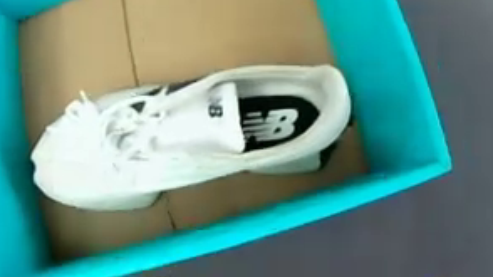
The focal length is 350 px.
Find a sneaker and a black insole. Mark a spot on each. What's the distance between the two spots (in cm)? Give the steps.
Sneaker: at (121, 148), depth ~ 23.6 cm
Black insole: at (270, 120), depth ~ 30.9 cm
Difference in the image plane ~ 10.8 cm
Depth difference = 30.9 - 23.6 = 7.3 cm
Total distance = sqrt(difference in the image plane**2 + depth difference**2) = sqrt(10.8**2 + 7.3**2) = 13.0 cm
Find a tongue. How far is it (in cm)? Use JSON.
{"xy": [203, 123], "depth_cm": 24.3}
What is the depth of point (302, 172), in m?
0.353
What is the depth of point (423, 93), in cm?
23.8
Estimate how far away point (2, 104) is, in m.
0.258
